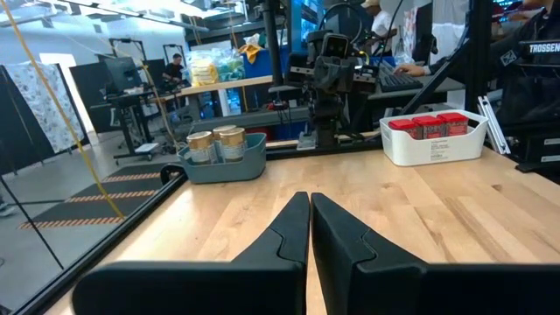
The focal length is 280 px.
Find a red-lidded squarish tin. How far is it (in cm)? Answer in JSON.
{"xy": [456, 121], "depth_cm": 59.3}
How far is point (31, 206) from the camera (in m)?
3.123
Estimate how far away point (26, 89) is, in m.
4.823
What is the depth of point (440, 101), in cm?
107.9
